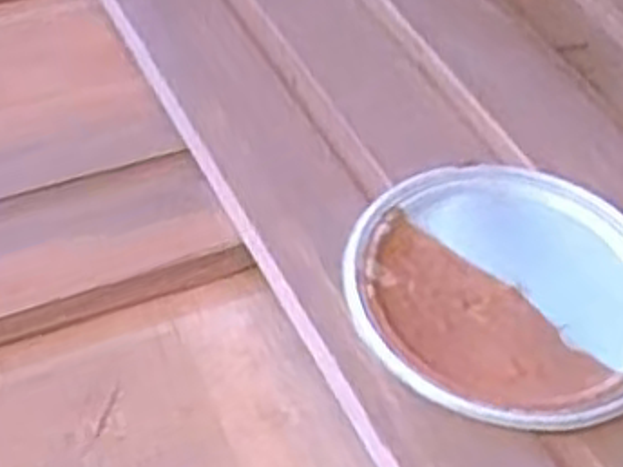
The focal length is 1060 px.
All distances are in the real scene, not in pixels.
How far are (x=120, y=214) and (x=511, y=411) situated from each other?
26.3 cm

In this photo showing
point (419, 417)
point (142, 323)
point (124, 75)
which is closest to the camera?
point (419, 417)

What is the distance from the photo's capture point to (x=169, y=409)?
21.77 inches

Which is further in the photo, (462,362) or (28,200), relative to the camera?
(28,200)

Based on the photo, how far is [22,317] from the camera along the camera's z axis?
58.0cm

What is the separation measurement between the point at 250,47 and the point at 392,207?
0.340 m

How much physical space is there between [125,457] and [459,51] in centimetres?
37.1

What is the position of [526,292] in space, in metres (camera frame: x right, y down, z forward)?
(0.118, 0.032, 0.581)

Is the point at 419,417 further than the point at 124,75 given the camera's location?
No

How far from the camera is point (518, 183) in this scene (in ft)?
2.018

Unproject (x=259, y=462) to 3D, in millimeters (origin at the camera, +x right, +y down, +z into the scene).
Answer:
(-26, 115, 533)

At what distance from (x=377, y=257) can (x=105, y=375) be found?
16.0cm

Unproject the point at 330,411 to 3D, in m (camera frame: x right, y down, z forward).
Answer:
(0.010, 0.094, 0.556)

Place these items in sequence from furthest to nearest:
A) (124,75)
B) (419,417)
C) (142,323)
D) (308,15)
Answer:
(308,15) → (124,75) → (142,323) → (419,417)

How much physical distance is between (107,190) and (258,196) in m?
0.235

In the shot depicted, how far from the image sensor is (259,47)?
0.899 meters

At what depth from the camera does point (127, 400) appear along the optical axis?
1.820 ft

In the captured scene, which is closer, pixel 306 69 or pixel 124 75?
pixel 124 75

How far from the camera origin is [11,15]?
0.772 m

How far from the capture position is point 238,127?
90.0 cm

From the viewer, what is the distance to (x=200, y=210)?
2.078ft

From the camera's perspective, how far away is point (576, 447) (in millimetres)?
511

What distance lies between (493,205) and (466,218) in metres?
0.018
